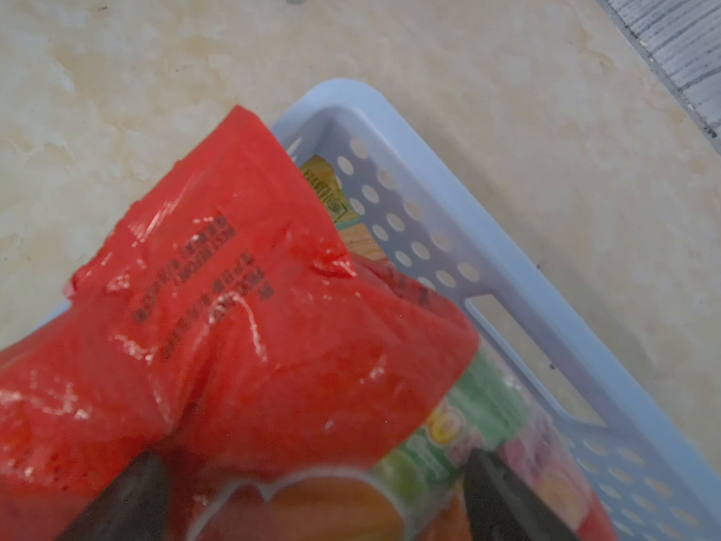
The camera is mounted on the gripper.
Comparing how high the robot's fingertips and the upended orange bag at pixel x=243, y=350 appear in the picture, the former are lower.
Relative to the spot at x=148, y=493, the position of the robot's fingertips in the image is higher.
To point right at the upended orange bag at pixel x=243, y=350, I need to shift 1.5 centimeters left and 3.4 centimeters up.
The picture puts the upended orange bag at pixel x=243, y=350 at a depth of 7.7 centimeters.
